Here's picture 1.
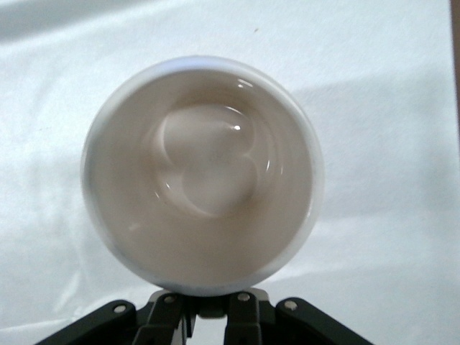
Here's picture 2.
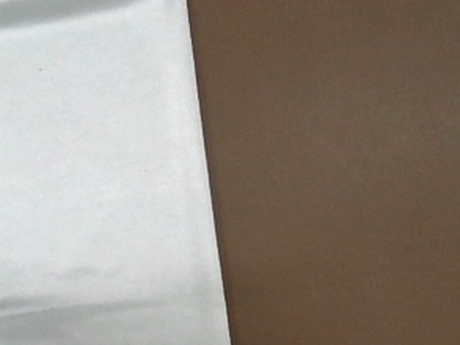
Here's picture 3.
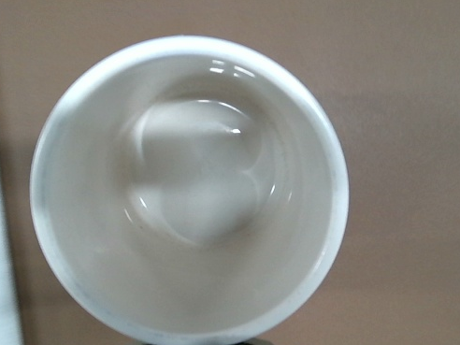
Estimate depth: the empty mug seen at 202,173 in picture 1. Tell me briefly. About 19.3 cm.
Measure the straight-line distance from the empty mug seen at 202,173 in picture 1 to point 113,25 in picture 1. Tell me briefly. Roughly 18.7 cm.
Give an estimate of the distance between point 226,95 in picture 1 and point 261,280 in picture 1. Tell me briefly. Around 11.5 cm.
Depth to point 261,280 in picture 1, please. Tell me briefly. 14.6 cm or so.
